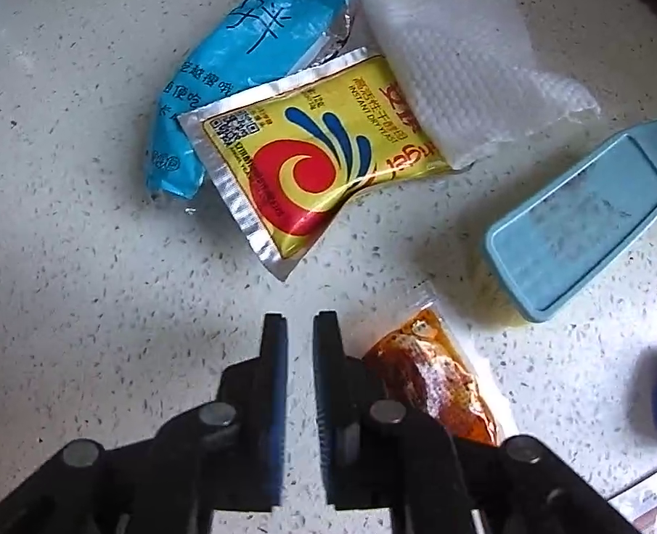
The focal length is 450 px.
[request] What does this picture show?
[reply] A black two-jaw gripper reaches over a pale speckled surface holding a yellow packet, a blue packet, a clear pouch with reddish contents, some white bubbly-textured wrapping and an item with a blue top.
[request] Please tell me the depth of the yellow foil packet at (318, 159) as seen from the camera. Measure in cm. A rough figure will do. Leave out the unit.
[reply] 15
[request] The red sauce sachet at (430, 377) — depth, in cm? A rough figure will do. Leave out the unit.
[reply] 14
[request] Could you estimate how far the spot at (492, 235) is from the camera, in cm? A rough figure will do. Leave out the unit.
[reply] 13
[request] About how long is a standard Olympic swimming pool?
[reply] An Olympic swimming pool is 50 metres long.
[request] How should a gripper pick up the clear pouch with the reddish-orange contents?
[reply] Grip it gently by a flat edge and avoid squeezing the middle, so it doesn't burst.
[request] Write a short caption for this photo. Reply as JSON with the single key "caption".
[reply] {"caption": "A black gripper over a speckled countertop with several packets and a blue-lidded item"}
